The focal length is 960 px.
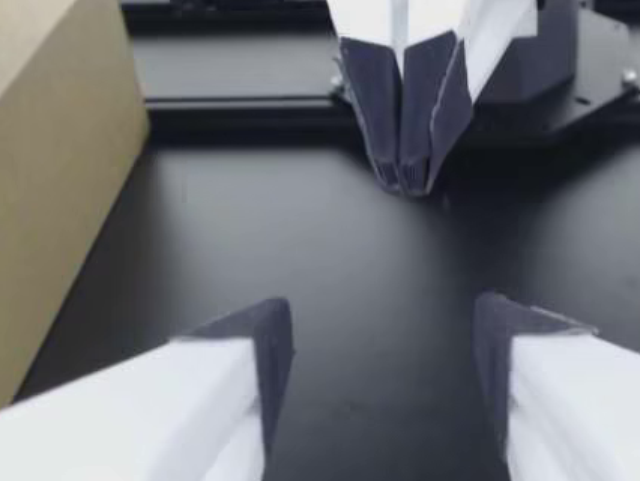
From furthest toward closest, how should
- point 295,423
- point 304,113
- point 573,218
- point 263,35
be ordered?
point 263,35
point 304,113
point 573,218
point 295,423

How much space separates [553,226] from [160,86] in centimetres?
31.9

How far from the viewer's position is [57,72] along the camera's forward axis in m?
0.516

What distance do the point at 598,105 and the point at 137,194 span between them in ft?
0.940

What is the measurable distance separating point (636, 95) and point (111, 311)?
13.58 inches

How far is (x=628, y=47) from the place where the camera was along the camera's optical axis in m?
0.627

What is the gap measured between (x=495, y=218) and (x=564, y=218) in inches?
1.53

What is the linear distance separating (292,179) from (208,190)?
51 millimetres

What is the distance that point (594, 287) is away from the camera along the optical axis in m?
0.484

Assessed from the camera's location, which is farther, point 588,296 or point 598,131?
point 598,131

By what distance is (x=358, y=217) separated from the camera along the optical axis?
1.818 ft

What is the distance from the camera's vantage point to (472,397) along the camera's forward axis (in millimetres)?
437

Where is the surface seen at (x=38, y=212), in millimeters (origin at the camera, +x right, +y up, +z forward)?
(-141, 14, 495)

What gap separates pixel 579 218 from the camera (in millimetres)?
530

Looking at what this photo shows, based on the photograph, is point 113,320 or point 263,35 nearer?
point 113,320

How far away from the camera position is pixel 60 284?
0.521 m

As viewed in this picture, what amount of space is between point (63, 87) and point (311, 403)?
21.7cm

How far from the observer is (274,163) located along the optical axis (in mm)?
609

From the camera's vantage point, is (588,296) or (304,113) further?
(304,113)

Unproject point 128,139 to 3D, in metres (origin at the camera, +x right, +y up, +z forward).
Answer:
(-0.119, 0.063, 0.614)

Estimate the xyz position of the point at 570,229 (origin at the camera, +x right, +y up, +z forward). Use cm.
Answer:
(13.8, 0.6, 52.3)

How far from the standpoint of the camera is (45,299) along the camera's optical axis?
0.504 m

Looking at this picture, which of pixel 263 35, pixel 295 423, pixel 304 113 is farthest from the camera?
pixel 263 35
